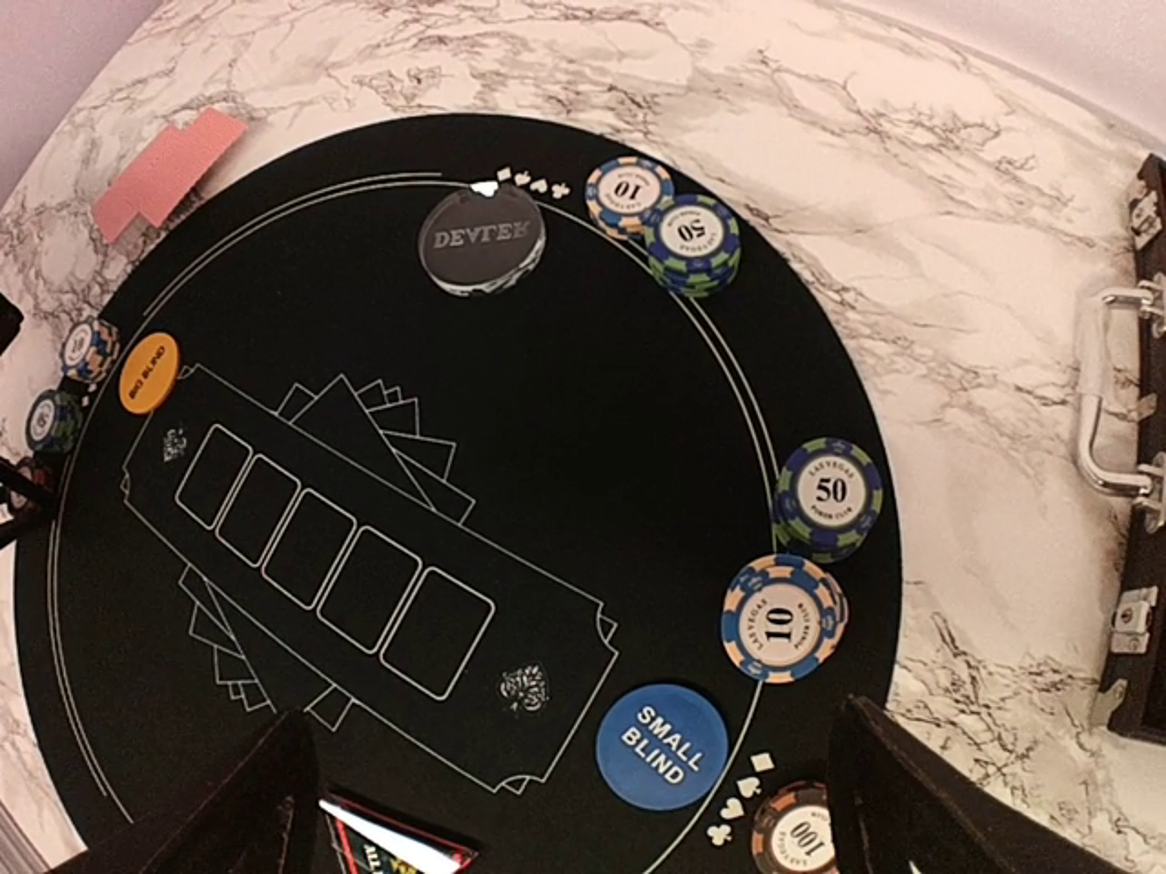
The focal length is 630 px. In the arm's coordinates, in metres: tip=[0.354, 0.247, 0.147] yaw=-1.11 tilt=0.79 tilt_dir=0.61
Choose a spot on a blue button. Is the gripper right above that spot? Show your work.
Blue button: pixel (662, 745)
Where the gripper would land: (628, 686)
Gap right in the picture: about 0.012 m
Gap up in the picture: about -0.023 m
Picture right, in the arm's axes = (cos(yaw), sin(yaw)) = (cos(-1.11), sin(-1.11)) = (0.445, -0.896)
Picture up, in the arm's axes = (-sin(yaw), cos(yaw)) = (0.896, 0.445)
Move = gap right * picture right + gap up * picture up = 0.012 * (0.445, -0.896) + (-0.023) * (0.896, 0.445) = (-0.015, -0.021) m
Goal = tip + move = (0.354, 0.247) + (-0.015, -0.021) = (0.339, 0.226) m
Length of the move = sqrt((-0.015)^2 + (-0.021)^2) = 0.026 m
Lined up (within 0.02 m)? 0.026 >= 0.02, so no
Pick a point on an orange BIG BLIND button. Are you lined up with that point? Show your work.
Orange BIG BLIND button: pixel (152, 365)
Where the gripper would land: (628, 686)
Gap right in the picture: about -0.258 m
Gap up in the picture: about 0.155 m
Picture right, in the arm's axes = (cos(yaw), sin(yaw)) = (cos(-1.11), sin(-1.11)) = (0.445, -0.896)
Picture up, in the arm's axes = (-sin(yaw), cos(yaw)) = (0.896, 0.445)
Move = gap right * picture right + gap up * picture up = -0.258 * (0.445, -0.896) + 0.155 * (0.896, 0.445) = (0.024, 0.300) m
Goal = tip + move = (0.354, 0.247) + (0.024, 0.300) = (0.378, 0.547) m
Length of the move = sqrt(0.024^2 + 0.300^2) = 0.301 m
Lined up (within 0.02 m)? 0.301 >= 0.02, so no
